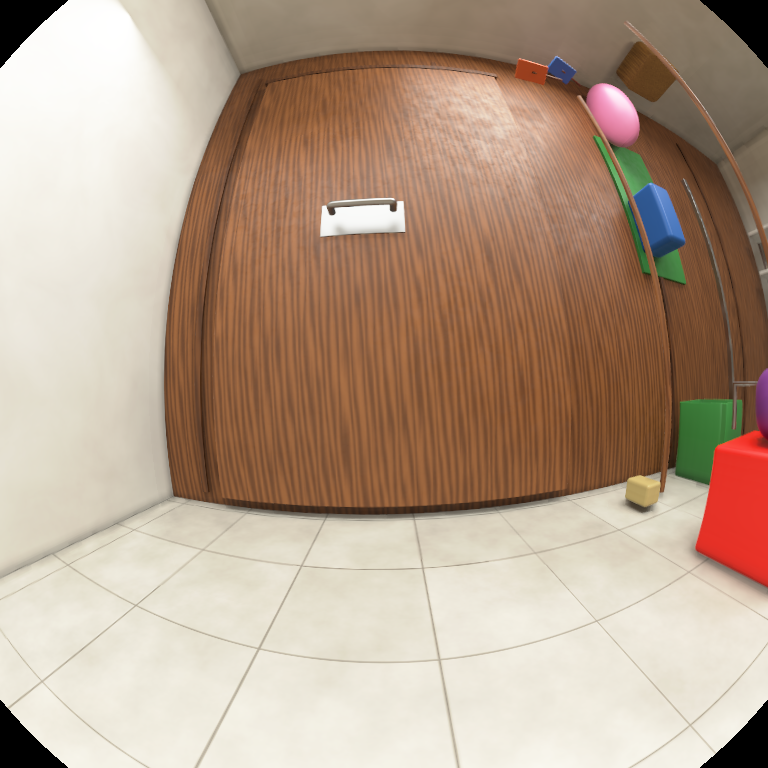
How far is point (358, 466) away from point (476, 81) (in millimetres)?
1986

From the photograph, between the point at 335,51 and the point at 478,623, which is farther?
the point at 335,51

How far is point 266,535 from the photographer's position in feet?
2.58

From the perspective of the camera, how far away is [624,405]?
969 mm

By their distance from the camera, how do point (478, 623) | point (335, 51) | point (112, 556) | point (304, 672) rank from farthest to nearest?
point (335, 51)
point (112, 556)
point (478, 623)
point (304, 672)

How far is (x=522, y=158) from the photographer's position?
0.95 meters

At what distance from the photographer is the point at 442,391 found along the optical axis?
936 millimetres

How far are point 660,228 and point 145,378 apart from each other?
2.26m

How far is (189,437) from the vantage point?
39.40 inches

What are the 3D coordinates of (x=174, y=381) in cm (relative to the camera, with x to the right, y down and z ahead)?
(-84.7, -1.0, 100.7)

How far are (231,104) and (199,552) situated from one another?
2.19 metres

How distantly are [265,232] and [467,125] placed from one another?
3.331ft

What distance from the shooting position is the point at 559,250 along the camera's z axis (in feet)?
3.24

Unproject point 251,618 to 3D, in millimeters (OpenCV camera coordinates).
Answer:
(-255, 451, 412)

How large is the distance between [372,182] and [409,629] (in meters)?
1.33

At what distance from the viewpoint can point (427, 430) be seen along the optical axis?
0.94 m

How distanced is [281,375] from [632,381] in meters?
1.40

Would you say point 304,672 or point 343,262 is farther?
point 343,262

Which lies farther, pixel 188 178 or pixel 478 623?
pixel 188 178

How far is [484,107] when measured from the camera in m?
0.96

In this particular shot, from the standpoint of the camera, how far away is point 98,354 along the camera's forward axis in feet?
2.13

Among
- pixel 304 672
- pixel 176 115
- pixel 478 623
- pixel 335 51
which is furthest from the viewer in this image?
pixel 335 51

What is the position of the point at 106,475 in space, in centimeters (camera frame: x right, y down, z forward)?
(-91.0, 30.0, 64.9)
